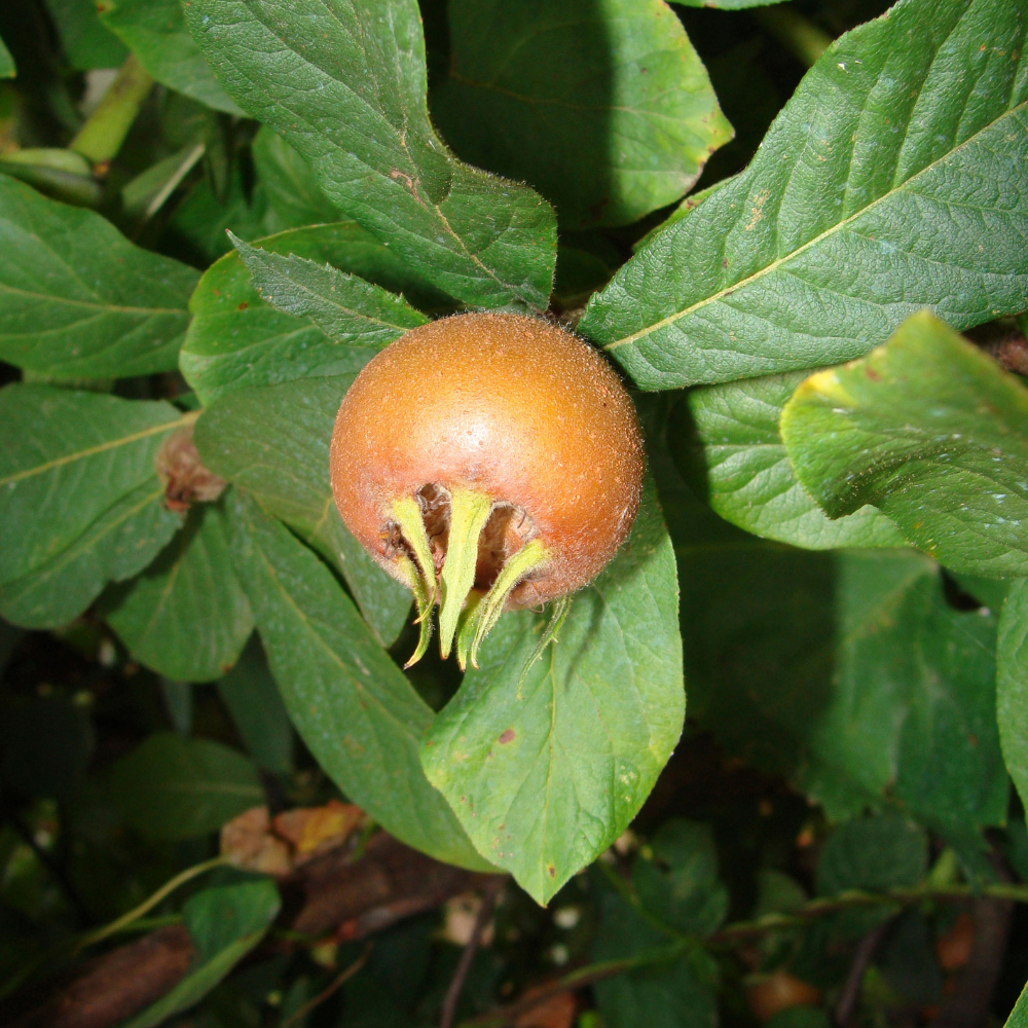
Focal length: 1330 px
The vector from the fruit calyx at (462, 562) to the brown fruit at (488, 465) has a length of 11 millimeters.
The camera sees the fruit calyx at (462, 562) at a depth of 142 millimeters.
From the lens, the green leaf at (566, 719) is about 177 millimeters away.
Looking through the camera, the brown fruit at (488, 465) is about 139 millimeters away.
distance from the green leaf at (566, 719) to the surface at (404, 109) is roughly 81 millimeters
